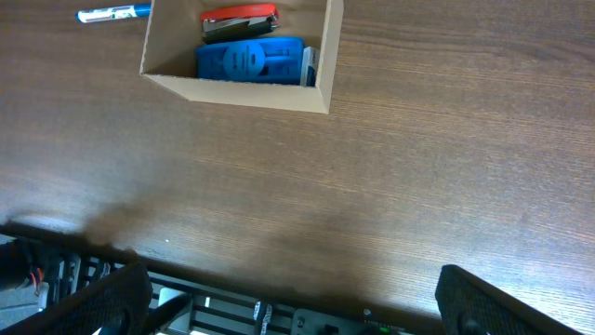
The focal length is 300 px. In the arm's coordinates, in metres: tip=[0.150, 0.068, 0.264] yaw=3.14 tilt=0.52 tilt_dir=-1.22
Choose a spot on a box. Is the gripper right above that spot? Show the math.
Box: pixel (310, 18)
Where the gripper would land: (339, 207)
Gap right in the image ≈ -0.036 m
Gap up in the image ≈ 0.241 m
Image right, in the arm's axes = (cos(yaw), sin(yaw)) = (cos(3.14), sin(3.14)) = (-1.000, 0.002)
Image up, in the arm's axes = (-sin(yaw), cos(yaw)) = (-0.002, -1.000)
Move = gap right × image right + gap up × image up = -0.036 × (-1.000, 0.002) + 0.241 × (-0.002, -1.000) = (0.036, -0.241) m
Target = tip + move = (0.150, 0.068) + (0.036, -0.241) = (0.186, -0.173) m
Length of the move = √(0.036² + (-0.241)²) = 0.244 m
Lined up (within 0.02 m)? 0.244 ≥ 0.02, so no
